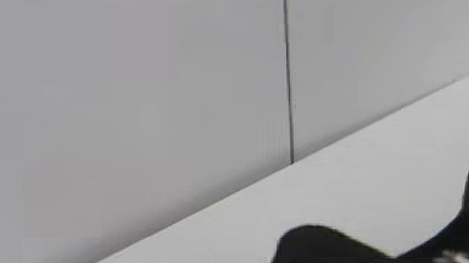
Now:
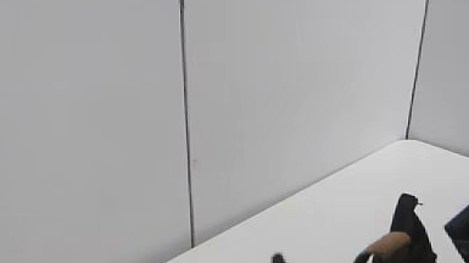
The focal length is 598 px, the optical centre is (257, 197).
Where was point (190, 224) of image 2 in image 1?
[290, 140]
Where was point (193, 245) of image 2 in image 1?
[292, 161]
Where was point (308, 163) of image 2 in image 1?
[412, 78]
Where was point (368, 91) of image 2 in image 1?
out of view
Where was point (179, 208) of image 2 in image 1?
[278, 123]
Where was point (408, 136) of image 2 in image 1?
out of view
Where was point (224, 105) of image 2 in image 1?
[326, 13]
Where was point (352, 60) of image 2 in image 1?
out of view
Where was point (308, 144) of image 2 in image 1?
[413, 56]
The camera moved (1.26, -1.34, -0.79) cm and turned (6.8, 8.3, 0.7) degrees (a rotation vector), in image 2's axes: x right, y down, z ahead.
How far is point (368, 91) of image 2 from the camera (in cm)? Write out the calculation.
Match in image 1: out of view, so can't triangulate
Depth by eye ≈ 76.4 cm
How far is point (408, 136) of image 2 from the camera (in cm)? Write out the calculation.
Match in image 1: out of view, so can't triangulate
Depth by eye ≈ 88.5 cm
